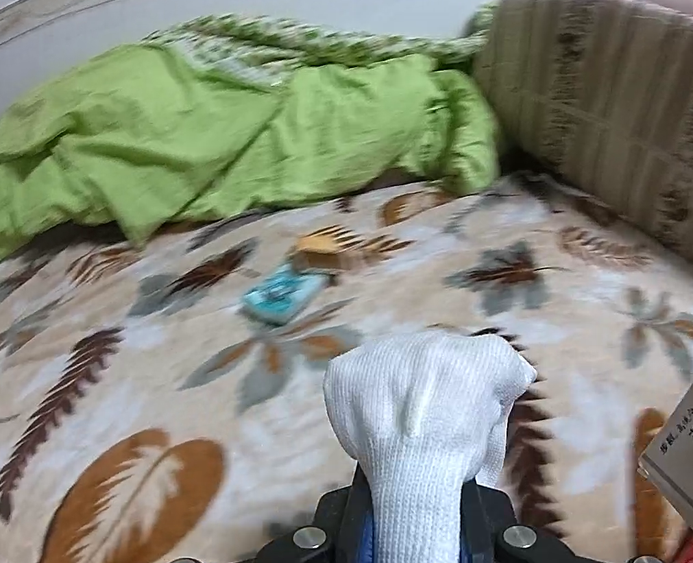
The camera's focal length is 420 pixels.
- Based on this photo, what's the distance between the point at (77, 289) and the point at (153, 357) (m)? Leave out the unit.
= 0.221
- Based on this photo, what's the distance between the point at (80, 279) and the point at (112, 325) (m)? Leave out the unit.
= 0.158
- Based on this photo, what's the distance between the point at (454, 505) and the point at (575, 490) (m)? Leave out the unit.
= 0.192
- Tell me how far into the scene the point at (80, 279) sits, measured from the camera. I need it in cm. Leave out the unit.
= 49.7
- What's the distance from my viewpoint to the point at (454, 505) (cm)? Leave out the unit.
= 7.6
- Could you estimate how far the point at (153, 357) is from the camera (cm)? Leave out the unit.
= 35.7
